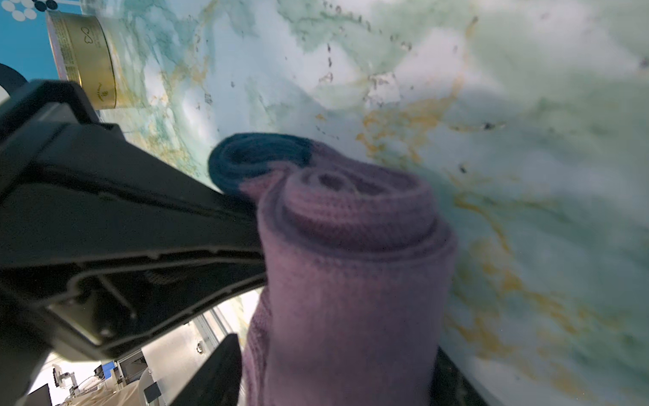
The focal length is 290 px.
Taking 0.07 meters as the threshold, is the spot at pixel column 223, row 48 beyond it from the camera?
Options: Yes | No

Yes

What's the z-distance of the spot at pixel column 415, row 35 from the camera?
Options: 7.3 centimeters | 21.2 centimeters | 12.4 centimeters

7.3 centimeters

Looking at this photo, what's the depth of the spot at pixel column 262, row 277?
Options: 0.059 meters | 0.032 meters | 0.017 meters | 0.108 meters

0.108 meters

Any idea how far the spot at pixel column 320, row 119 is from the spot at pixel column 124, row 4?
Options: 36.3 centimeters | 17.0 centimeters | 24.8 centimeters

24.8 centimeters

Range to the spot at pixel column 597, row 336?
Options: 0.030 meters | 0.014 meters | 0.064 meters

0.064 meters

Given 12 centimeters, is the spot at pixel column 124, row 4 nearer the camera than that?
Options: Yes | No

No

